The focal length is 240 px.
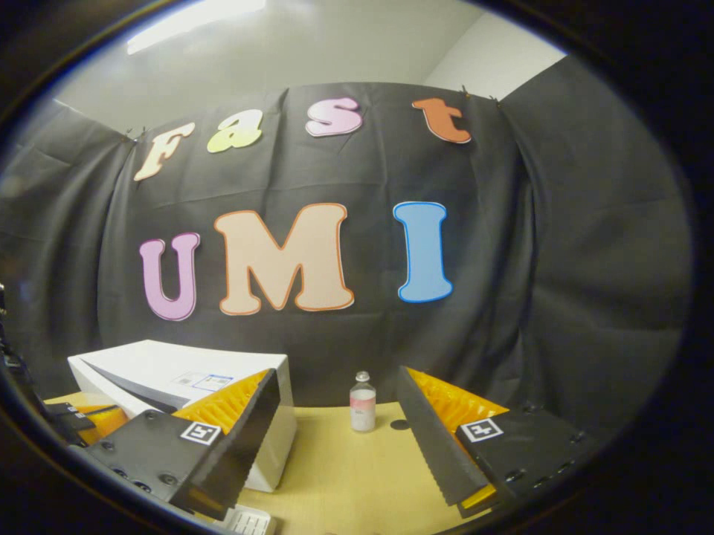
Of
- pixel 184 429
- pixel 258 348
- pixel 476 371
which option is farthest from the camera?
pixel 476 371

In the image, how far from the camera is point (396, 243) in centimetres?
61.8

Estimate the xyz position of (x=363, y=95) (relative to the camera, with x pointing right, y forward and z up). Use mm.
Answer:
(41, 673, 728)

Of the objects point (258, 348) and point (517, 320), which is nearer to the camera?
point (258, 348)

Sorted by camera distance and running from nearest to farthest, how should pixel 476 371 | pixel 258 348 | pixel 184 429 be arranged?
pixel 184 429 → pixel 258 348 → pixel 476 371

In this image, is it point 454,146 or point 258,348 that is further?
point 454,146

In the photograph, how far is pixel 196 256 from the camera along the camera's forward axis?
0.578 meters

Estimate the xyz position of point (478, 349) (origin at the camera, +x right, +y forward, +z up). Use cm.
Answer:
(38.7, 64.3, -28.7)

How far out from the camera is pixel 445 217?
637 millimetres

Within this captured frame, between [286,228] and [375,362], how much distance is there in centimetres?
46.5

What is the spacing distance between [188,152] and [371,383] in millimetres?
1081

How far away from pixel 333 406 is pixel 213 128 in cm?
116.3

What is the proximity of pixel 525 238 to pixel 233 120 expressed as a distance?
1172mm

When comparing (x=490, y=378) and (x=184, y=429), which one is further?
(x=490, y=378)

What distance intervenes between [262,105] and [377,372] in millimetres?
1117

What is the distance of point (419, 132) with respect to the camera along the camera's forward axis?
0.653 metres

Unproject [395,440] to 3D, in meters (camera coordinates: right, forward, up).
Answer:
(0.092, 0.379, -0.415)

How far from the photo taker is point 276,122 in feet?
2.147

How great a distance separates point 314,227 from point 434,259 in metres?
0.334

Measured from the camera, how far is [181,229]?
58.6 cm

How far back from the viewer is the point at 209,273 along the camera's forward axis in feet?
1.889

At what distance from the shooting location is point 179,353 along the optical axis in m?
0.373

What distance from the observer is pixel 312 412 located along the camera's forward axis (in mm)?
516
